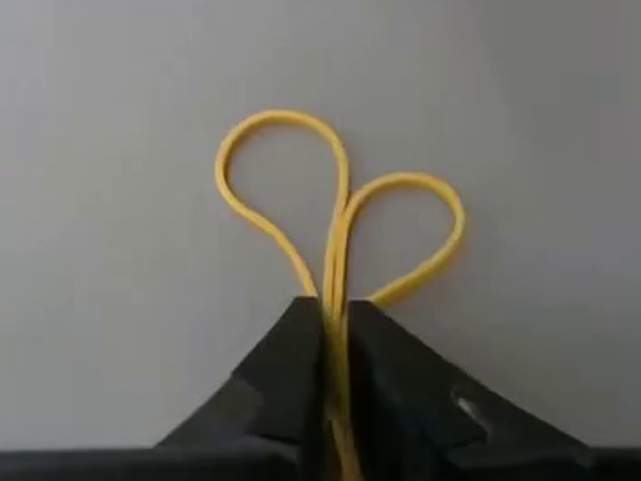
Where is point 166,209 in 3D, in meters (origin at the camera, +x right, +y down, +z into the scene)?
(-0.026, -0.005, 0.096)

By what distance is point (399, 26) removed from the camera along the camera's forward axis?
112mm

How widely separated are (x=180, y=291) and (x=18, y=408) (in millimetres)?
29

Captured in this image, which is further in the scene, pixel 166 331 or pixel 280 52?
pixel 280 52

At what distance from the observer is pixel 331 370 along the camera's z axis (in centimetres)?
9.3

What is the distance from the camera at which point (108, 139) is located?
10.0 centimetres

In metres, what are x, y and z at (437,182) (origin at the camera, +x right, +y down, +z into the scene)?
(0.019, -0.010, 0.099)

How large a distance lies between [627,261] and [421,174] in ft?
0.11

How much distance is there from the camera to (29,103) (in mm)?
103

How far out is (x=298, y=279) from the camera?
0.09 meters

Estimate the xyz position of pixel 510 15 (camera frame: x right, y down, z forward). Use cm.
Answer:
(3.6, -4.3, 11.3)

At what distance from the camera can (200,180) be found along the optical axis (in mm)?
98

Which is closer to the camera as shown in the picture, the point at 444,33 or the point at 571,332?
the point at 571,332

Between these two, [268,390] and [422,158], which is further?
[422,158]

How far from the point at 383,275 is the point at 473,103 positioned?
3.7 cm

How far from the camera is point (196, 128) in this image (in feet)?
0.33

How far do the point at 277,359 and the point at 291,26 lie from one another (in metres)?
0.07

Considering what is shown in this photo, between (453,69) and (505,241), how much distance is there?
1.36 inches

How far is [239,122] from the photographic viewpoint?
10.2cm

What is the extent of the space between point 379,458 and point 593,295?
4.2 centimetres

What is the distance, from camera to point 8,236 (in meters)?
0.09
